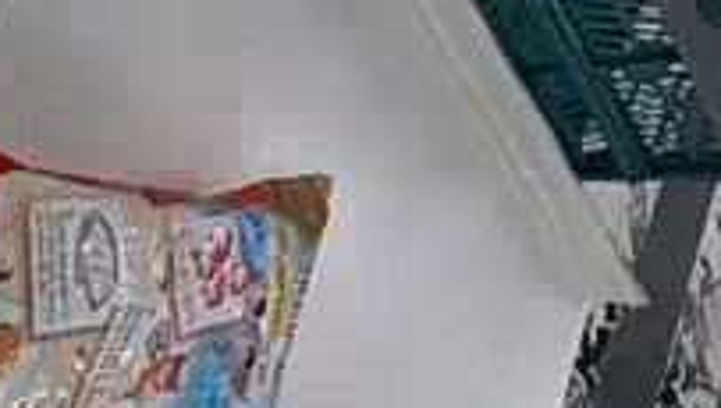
- What is the depth value of the surface at (342,214)? (Unit: centimetres)
- About 40 cm.
- What is the depth value of the surface at (431,65)? (Unit: centimetres)
- About 44 cm.
- What is the depth value of the surface at (104,8)? (Unit: centimetres)
- About 30 cm.
- What is the depth value of the surface at (58,101)? (Unit: centimetres)
- About 29 cm.
- What is the depth value of the surface at (285,388)? (Unit: centimetres)
- About 37 cm.
- What is the depth value of the surface at (275,19)? (Unit: centimetres)
- About 36 cm.
- Can you tell how far the surface at (548,193) is from the camera? (Unit: centimetres)
- Somewhere near 50 cm.
- Checking: how far is the surface at (431,65) from the surface at (104,8)? (Unit: centimetres)
- Close to 20 cm.
